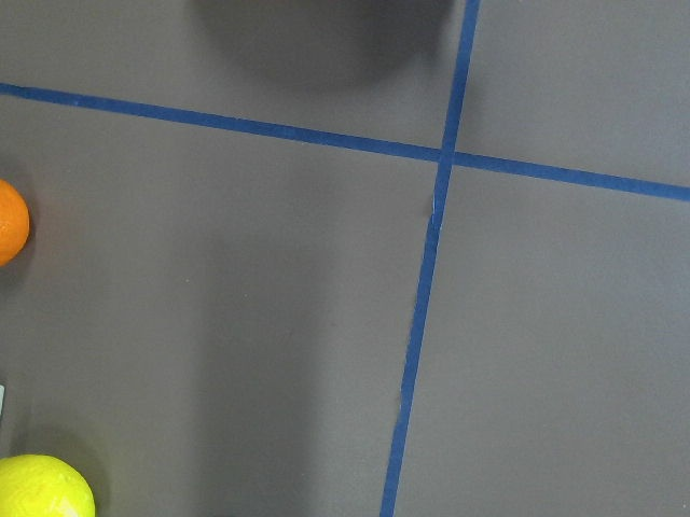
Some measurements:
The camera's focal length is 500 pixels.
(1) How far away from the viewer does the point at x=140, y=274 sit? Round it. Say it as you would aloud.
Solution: Thirty-eight centimetres.
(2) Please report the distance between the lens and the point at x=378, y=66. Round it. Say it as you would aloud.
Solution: Thirty-eight centimetres.
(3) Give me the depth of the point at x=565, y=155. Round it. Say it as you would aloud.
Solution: Thirty-seven centimetres.
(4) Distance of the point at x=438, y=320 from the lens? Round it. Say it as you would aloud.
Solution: Thirty-seven centimetres.
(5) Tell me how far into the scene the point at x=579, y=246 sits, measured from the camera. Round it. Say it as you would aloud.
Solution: Thirty-seven centimetres.
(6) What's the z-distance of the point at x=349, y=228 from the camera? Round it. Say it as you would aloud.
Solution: Thirty-eight centimetres.
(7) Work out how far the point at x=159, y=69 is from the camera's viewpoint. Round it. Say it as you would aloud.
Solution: Thirty-eight centimetres.
